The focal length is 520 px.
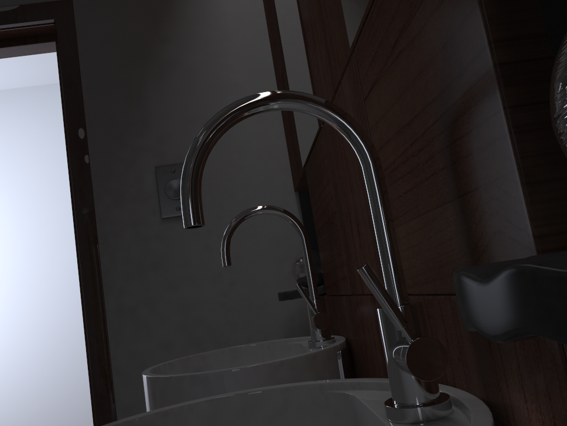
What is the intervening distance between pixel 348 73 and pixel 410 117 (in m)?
0.24

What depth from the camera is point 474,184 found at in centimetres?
39

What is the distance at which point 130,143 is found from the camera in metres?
1.60

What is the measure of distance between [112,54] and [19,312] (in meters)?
2.01

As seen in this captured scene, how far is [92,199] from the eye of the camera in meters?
1.56

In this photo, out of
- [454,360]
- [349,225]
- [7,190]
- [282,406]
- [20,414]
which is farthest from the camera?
[7,190]

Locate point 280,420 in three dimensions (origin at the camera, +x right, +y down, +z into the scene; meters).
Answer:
(0.00, 0.25, 0.63)

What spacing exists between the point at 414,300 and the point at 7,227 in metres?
3.09

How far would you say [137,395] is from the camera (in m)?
1.48

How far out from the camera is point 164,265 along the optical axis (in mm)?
1546

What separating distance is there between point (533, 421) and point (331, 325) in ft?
2.92

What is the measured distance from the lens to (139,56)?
164cm

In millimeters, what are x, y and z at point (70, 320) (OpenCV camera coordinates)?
(-1243, 624, 3023)

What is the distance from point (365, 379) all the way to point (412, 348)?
19cm

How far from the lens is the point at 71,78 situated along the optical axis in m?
1.62

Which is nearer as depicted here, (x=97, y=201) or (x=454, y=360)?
(x=454, y=360)

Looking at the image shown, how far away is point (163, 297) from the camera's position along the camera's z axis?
1.53 metres

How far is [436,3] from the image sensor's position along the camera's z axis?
1.35 feet

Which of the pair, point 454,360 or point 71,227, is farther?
point 71,227

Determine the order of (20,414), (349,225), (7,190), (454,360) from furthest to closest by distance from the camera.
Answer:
(7,190), (20,414), (349,225), (454,360)

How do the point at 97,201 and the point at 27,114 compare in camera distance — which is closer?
the point at 97,201

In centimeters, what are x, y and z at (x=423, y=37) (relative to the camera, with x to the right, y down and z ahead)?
(12, -15, 44)

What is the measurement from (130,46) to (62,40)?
211 mm
